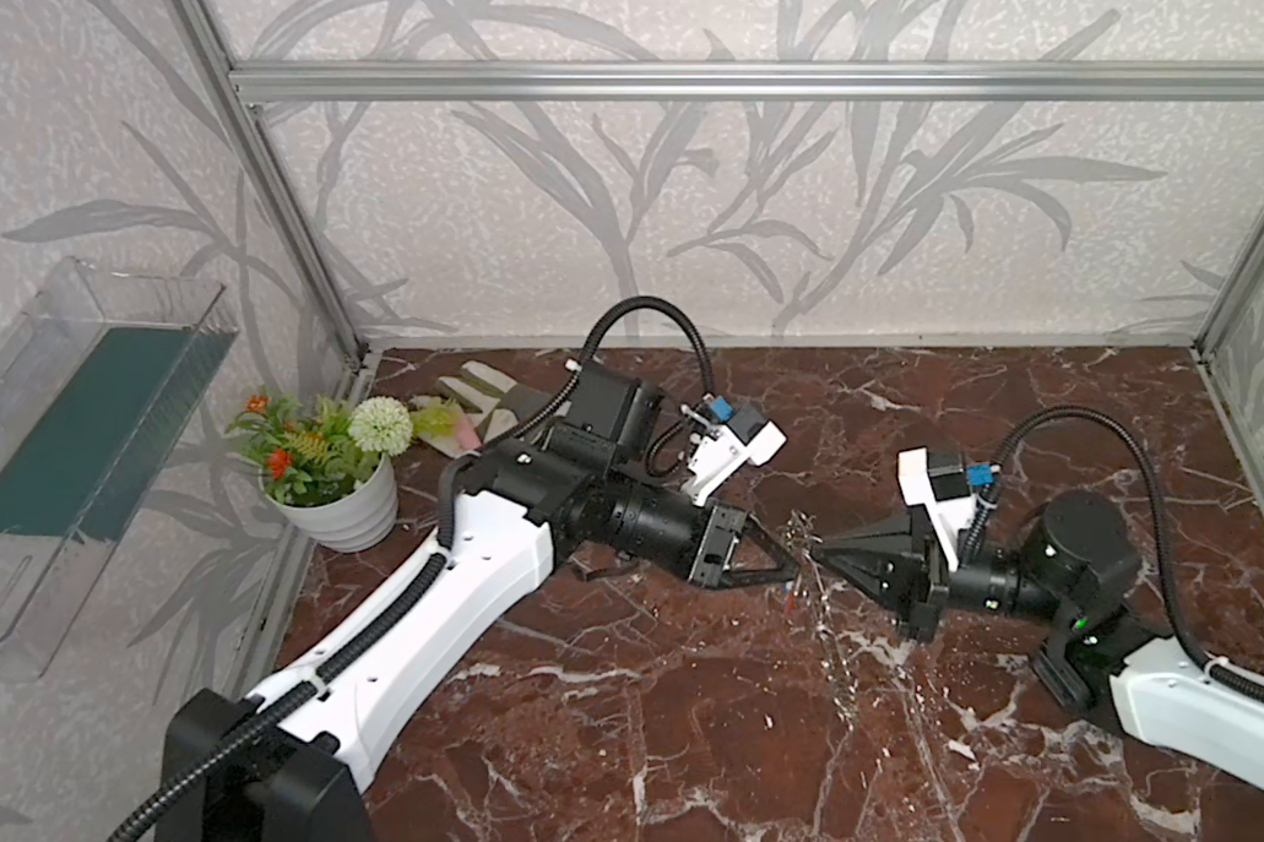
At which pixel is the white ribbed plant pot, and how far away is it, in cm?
(353, 522), 97.4 cm
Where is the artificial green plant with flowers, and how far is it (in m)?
(314, 450), 0.884 m
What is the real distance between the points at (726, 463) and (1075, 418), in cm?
26.2
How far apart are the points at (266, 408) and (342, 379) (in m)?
0.353
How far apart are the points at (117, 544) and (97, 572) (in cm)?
2.6
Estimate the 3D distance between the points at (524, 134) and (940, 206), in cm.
51.2
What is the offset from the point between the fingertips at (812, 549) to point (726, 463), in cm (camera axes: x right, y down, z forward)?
-6.7, -6.8, -1.0
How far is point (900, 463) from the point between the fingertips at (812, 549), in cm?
10.8
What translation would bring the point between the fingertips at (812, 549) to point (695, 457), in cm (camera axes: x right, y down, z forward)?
-9.1, -7.3, -1.0
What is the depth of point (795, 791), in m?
0.861
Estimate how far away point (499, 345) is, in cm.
125.9
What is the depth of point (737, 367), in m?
1.226
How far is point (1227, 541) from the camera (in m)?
1.046
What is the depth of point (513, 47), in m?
0.963
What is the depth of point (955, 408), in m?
1.177
